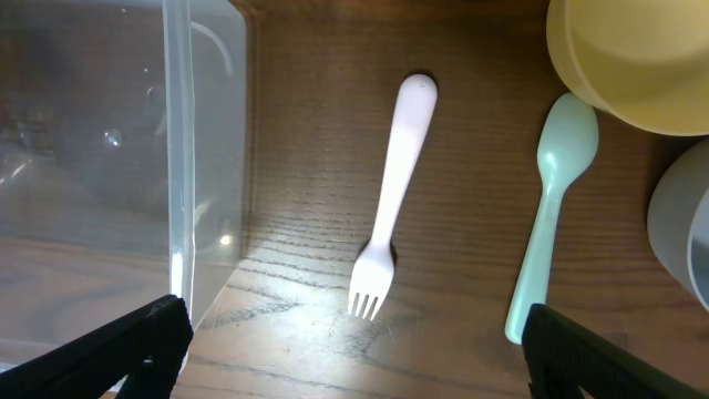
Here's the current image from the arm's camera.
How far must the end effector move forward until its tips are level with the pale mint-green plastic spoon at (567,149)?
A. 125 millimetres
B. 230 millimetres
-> A
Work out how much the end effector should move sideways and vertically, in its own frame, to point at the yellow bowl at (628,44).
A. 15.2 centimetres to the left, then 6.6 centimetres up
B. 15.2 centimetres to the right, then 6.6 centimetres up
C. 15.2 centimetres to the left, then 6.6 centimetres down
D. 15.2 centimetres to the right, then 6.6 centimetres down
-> B
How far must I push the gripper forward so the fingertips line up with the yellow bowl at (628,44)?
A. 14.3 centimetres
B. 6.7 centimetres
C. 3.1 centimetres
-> A
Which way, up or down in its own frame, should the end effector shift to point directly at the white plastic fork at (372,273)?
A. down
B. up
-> A
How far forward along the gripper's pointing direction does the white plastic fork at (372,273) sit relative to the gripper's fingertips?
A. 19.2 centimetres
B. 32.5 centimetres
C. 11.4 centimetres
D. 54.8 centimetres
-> C
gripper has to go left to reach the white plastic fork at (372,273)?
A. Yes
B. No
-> B
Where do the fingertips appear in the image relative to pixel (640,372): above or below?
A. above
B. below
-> A
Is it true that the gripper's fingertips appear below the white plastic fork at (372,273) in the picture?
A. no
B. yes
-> B
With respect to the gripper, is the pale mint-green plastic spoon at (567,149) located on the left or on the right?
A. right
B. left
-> A
